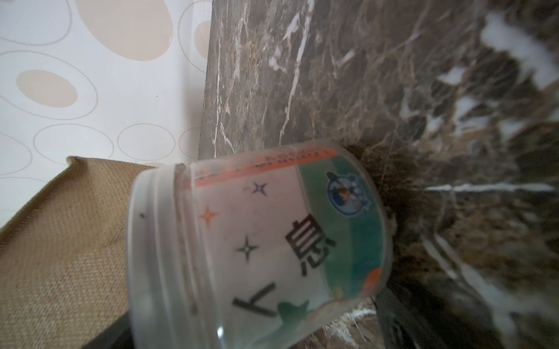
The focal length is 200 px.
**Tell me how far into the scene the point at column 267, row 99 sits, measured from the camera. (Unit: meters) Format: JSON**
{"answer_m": 0.172}

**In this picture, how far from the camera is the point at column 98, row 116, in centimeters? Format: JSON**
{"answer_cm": 34.4}

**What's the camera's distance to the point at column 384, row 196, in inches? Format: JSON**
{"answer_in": 3.8}

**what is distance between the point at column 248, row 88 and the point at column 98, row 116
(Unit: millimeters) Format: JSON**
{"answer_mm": 321}

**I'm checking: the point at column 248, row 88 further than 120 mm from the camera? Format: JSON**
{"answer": true}

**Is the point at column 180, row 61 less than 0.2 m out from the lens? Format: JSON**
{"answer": false}

